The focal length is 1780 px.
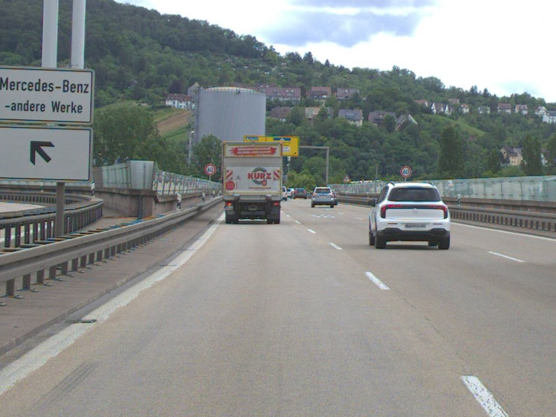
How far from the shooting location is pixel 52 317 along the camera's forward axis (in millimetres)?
19198

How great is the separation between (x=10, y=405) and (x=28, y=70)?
17152 millimetres

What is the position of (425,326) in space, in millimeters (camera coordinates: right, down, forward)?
(1620, 1278, 19414)

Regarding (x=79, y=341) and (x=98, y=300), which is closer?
(x=79, y=341)

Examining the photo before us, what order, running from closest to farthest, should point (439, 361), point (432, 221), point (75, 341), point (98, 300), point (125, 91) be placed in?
point (439, 361), point (75, 341), point (98, 300), point (125, 91), point (432, 221)

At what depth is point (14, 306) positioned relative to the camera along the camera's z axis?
20.4m

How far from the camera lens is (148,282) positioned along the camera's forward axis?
90.5ft

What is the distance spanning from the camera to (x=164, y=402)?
41.3 feet

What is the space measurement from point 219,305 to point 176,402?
32.5ft

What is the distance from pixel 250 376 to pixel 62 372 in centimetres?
155

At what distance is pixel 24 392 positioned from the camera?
13.2m

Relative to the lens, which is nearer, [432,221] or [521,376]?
[521,376]

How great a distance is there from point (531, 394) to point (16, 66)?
64.3 ft

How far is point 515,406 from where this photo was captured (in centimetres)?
1251

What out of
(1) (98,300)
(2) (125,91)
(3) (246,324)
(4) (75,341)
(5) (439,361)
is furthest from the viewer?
(2) (125,91)

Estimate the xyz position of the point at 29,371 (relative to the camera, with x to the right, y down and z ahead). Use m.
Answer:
(-2.03, 1.33, 14.64)

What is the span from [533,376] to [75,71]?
1595cm

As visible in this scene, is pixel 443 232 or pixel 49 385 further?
pixel 443 232

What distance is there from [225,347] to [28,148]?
1296cm

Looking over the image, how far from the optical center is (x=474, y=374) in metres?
14.6

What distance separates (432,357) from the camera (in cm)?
1590

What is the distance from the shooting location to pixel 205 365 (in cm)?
1516

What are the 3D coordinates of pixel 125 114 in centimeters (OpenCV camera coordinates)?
(-249, -152, 2907)
